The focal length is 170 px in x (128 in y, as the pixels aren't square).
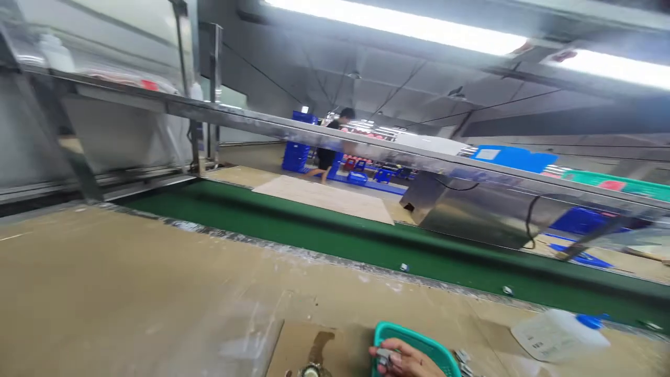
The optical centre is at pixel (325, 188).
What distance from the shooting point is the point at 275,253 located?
52.2 centimetres

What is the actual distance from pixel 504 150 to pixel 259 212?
2.972 ft

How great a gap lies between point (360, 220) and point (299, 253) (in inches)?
15.04

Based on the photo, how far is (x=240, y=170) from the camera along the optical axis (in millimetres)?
1246

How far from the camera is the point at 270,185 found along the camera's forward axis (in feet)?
3.487

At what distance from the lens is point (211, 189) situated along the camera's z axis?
874mm

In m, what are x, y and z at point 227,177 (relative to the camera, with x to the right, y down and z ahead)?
(-0.624, -0.090, 1.056)

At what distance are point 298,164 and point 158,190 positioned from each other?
2.837m

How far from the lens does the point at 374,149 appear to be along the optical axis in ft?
1.276

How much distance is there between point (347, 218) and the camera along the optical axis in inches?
32.30

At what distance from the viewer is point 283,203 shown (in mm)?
850

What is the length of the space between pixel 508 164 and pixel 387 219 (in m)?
0.575

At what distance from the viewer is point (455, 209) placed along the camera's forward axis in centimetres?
94.9

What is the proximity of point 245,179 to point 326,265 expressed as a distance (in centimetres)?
86.8

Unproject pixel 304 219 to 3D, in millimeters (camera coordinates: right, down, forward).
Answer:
(-94, 178, 713)

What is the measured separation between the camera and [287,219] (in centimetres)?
69.6

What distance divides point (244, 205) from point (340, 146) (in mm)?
599

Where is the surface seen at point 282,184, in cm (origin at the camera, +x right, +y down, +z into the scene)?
(-29.6, -3.3, 112.0)
